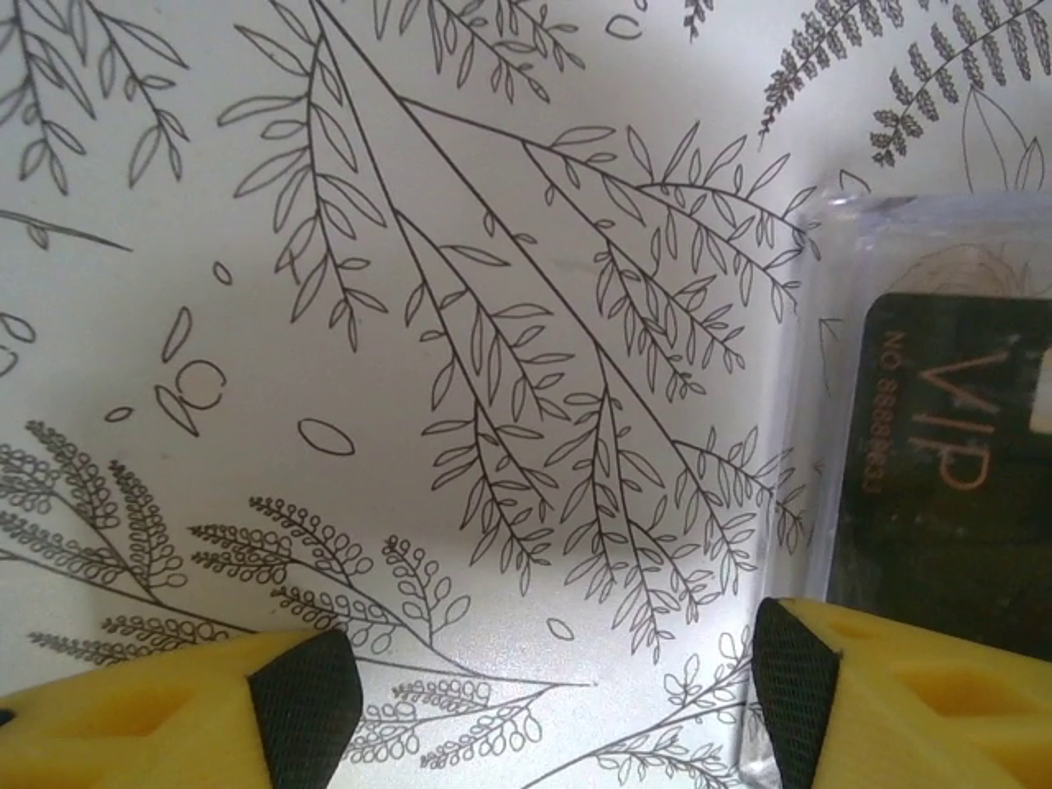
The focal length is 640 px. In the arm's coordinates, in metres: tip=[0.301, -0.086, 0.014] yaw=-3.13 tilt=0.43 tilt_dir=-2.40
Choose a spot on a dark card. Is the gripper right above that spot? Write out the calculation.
Dark card: pixel (944, 477)
Spot straight below the gripper: (531, 611)
Error right in the picture ≈ 0.051 m
Error up in the picture ≈ 0.023 m
Picture right, in the arm's axes = (cos(yaw), sin(yaw)) = (cos(-3.13), sin(-3.13)) = (-1.000, -0.012)
Picture up, in the arm's axes = (-sin(yaw), cos(yaw)) = (0.012, -1.000)
Move = error right × picture right + error up × picture up = 0.051 × (-1.000, -0.012) + 0.023 × (0.012, -1.000) = (-0.051, -0.024) m
Goal = tip + move = (0.301, -0.086) + (-0.051, -0.024) = (0.250, -0.110) m
Distance to move = √((-0.051)² + (-0.024)²) = 0.056 m
Lined up (within 0.02 m)? 0.056 ≥ 0.02, so no
